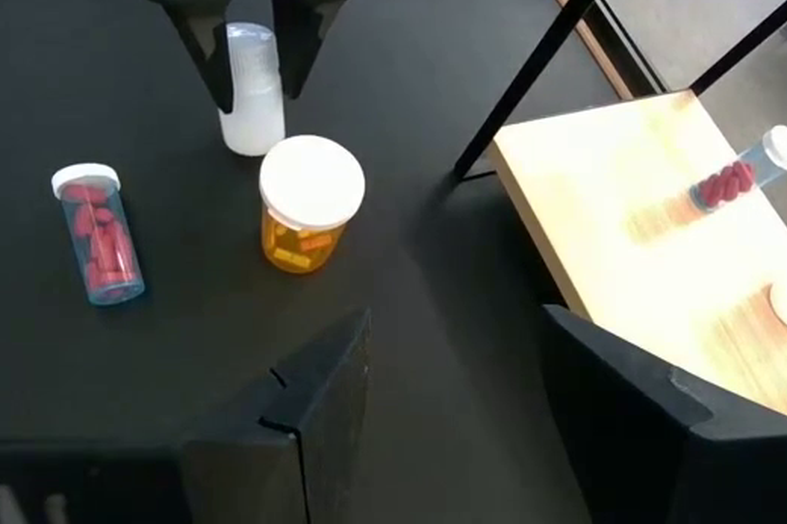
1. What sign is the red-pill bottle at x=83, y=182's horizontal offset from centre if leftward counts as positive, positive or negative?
Positive.
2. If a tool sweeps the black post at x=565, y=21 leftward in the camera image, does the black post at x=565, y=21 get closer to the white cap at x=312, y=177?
Yes.
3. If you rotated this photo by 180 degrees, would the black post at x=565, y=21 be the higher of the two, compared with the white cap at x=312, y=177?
No.
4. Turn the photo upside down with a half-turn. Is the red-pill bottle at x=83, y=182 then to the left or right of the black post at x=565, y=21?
Right.
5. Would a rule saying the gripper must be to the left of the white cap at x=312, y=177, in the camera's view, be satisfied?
No.
